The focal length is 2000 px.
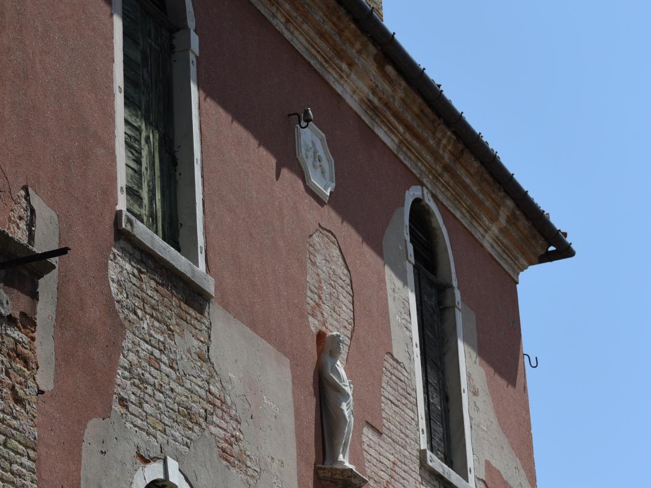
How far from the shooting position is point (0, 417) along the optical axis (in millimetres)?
10053

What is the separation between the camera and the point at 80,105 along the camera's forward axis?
11.8 meters

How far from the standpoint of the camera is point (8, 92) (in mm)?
10993

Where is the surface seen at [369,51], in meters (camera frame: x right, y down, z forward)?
(0.36, -1.56, 16.27)

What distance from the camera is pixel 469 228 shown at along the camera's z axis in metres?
18.3

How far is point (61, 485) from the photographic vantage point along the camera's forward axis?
10.6 m

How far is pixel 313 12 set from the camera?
606 inches

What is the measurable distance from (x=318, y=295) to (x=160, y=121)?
224 cm

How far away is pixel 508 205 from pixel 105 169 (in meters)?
7.51

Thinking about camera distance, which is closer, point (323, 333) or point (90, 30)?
point (90, 30)

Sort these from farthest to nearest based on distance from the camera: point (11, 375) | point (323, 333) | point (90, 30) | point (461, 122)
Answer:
1. point (461, 122)
2. point (323, 333)
3. point (90, 30)
4. point (11, 375)

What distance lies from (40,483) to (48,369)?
0.67m

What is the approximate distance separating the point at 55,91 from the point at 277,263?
2.93 m

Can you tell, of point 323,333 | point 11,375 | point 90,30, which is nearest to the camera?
point 11,375

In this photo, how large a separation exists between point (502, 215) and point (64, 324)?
27.4 ft

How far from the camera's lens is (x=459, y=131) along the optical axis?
17.6m

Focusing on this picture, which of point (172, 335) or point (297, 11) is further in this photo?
point (297, 11)

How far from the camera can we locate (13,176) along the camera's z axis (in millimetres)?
10856

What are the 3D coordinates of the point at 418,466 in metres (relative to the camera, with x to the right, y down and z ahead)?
(0.72, 1.73, 15.62)

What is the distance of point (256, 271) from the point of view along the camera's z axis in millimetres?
13562

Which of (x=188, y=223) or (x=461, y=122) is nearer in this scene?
(x=188, y=223)

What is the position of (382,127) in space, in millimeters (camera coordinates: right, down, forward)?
(475, -973, 16703)

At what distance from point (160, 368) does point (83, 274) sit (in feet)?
3.07
